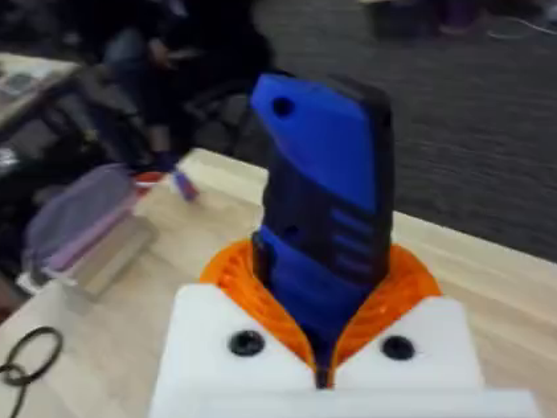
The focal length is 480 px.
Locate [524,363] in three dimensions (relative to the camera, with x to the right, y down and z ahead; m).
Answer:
(0.295, 0.185, 0.559)

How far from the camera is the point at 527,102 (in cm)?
234.8

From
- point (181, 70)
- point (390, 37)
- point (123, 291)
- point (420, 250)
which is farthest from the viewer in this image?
point (390, 37)

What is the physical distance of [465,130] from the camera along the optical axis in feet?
7.739

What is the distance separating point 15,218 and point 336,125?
266.1cm

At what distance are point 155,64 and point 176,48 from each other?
12.8 cm

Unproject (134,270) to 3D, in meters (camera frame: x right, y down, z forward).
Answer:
(-0.262, 0.113, 0.905)

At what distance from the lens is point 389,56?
3096mm

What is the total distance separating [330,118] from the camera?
154mm

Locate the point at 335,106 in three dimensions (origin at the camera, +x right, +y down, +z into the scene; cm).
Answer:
(1.8, -3.3, 15.4)

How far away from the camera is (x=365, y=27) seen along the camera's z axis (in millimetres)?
3479

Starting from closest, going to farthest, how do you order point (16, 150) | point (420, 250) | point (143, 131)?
1. point (420, 250)
2. point (143, 131)
3. point (16, 150)

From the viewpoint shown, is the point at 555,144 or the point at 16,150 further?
the point at 16,150

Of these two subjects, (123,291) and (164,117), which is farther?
(164,117)

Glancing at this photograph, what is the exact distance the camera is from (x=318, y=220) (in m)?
0.161

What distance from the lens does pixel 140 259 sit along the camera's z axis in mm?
920

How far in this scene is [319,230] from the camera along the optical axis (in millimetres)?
162

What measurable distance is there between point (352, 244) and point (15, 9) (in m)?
5.047

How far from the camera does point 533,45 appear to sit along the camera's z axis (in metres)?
2.660

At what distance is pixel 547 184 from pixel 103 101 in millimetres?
2025

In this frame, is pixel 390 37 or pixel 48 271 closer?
pixel 48 271

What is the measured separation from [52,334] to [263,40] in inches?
70.22

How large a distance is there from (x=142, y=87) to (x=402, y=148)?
1.268 metres
